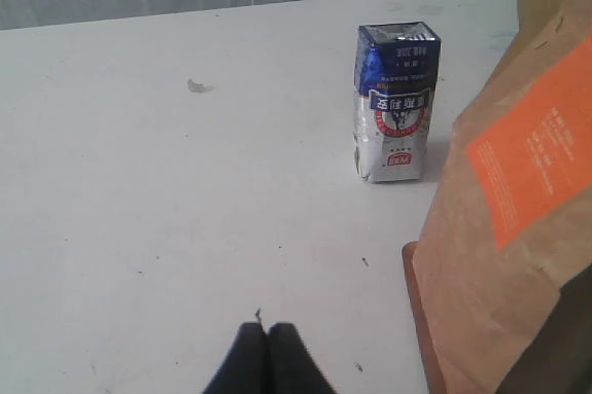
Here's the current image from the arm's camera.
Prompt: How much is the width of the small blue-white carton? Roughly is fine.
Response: 0.05 m.

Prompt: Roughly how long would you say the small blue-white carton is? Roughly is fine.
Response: 0.10 m.

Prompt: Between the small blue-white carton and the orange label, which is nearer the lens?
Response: The orange label.

